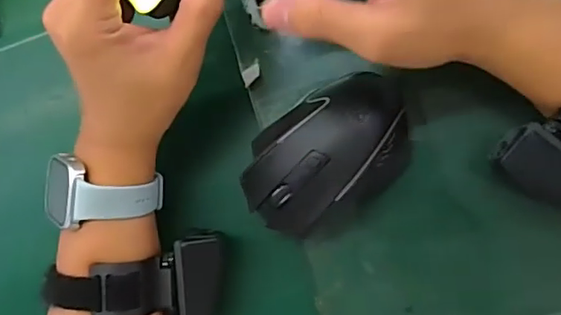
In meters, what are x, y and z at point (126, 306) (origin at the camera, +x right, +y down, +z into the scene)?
(-0.093, 0.091, 0.331)

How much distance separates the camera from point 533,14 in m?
0.277

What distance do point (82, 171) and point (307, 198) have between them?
135 millimetres

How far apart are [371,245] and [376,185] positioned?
0.134ft

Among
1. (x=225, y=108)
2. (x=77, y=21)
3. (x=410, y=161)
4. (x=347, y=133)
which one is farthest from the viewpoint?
(x=225, y=108)

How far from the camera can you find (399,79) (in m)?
0.351

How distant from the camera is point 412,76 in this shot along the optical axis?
0.349 metres

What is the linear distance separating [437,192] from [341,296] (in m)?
0.094

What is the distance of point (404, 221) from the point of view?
0.362m

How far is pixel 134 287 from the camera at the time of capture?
0.334 meters

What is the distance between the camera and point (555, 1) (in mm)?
280

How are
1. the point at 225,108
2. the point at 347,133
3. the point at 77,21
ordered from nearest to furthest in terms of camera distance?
the point at 77,21 → the point at 347,133 → the point at 225,108

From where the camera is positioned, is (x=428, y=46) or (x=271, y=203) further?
(x=271, y=203)

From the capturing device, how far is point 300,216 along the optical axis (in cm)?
34.1

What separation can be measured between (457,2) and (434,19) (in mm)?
13

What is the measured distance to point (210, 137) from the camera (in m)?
0.407

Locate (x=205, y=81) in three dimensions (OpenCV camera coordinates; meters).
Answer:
(-0.055, -0.056, 0.397)

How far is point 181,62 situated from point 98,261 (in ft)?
0.430

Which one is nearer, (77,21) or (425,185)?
(77,21)

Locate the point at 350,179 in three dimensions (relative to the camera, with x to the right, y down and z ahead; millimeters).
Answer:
(42, 13, 327)

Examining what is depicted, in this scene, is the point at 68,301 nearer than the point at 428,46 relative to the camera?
No

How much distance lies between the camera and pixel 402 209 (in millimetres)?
362
